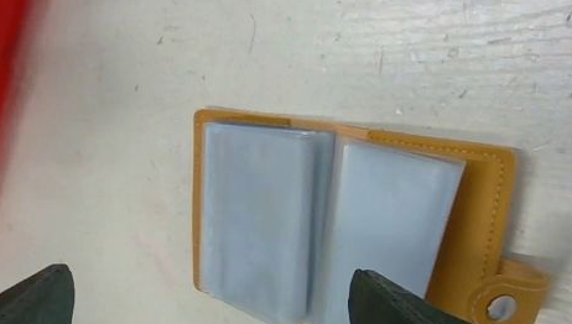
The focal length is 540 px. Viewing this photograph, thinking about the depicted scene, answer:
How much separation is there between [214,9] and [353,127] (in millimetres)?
99

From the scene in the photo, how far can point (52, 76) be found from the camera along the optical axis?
0.367m

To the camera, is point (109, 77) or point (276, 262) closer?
point (276, 262)

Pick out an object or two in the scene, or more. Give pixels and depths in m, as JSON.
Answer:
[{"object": "card holder", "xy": [482, 208], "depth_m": 0.208}]

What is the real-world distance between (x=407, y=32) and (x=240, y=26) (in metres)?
0.086

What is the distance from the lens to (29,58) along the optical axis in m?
0.382

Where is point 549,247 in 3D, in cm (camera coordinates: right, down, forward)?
(9.5, 3.2, 20.6)

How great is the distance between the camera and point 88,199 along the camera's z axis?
0.362 meters

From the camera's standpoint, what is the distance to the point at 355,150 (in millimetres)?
235

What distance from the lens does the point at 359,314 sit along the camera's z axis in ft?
0.451

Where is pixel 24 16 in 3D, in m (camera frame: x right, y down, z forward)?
(-0.189, -0.105, 0.376)

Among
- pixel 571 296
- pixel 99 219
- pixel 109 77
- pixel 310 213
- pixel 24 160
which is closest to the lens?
pixel 571 296

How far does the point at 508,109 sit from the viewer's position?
20.9cm

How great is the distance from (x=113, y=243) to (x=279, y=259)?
0.148 m

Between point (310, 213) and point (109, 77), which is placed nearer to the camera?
point (310, 213)

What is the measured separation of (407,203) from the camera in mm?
218

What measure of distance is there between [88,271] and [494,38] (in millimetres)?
300

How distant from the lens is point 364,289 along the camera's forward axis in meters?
0.135
